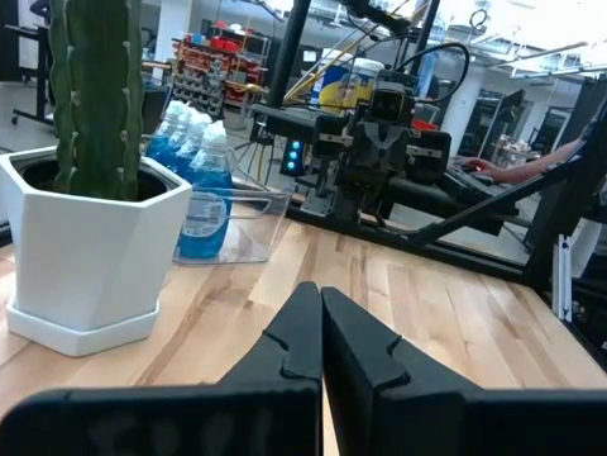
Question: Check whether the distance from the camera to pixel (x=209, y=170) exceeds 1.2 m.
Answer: nope

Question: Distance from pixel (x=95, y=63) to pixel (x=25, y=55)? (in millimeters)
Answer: 4607 mm

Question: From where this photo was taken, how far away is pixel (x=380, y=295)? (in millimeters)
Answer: 436 mm

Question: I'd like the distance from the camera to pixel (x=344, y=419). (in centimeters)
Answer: 7.8 cm

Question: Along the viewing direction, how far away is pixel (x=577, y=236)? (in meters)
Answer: 0.674 m

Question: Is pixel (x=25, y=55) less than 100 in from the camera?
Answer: nope

